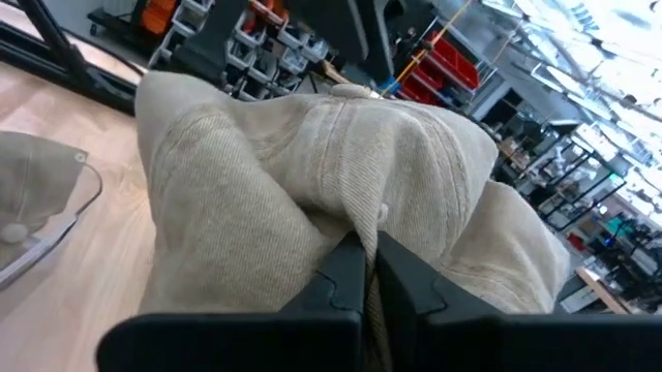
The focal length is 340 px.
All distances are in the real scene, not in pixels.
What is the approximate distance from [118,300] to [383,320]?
0.35 meters

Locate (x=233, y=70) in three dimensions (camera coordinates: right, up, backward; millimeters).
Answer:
(-622, 732, -2077)

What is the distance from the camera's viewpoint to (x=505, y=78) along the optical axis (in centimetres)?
526.9

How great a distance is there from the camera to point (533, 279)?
0.13 metres

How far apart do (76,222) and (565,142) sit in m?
6.35

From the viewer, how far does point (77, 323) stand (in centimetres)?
30.0

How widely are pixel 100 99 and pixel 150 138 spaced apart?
20.54 inches

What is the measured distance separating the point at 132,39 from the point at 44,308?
2424mm

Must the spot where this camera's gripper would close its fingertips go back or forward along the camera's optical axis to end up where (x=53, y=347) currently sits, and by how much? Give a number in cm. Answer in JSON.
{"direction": "forward", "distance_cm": 17.0}

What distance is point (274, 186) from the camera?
11.0 centimetres

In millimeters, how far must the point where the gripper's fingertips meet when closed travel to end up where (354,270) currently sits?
34

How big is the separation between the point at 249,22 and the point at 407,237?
216.0cm

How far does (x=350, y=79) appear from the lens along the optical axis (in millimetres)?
2225

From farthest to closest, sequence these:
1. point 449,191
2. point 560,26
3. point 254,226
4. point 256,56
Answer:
point 560,26
point 256,56
point 449,191
point 254,226

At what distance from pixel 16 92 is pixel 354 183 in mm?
566

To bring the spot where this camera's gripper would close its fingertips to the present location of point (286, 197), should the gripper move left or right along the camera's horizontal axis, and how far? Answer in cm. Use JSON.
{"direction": "left", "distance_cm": 2.6}

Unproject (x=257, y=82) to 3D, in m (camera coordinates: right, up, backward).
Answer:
(-0.489, 0.683, -2.153)

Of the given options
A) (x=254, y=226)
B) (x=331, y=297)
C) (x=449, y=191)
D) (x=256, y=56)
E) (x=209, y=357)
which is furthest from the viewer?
(x=256, y=56)

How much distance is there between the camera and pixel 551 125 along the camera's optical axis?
5.29 m

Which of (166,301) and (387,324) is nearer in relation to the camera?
(387,324)

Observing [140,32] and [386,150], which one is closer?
[386,150]

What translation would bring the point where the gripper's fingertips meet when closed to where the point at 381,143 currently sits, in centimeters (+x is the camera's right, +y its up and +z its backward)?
(0.6, 3.4, -0.5)

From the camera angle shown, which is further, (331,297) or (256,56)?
(256,56)

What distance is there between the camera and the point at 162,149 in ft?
0.37

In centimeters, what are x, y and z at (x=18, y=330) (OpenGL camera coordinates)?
(-26.1, -11.8, -27.4)

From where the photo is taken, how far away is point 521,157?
18.171 feet

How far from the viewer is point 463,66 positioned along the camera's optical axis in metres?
4.79
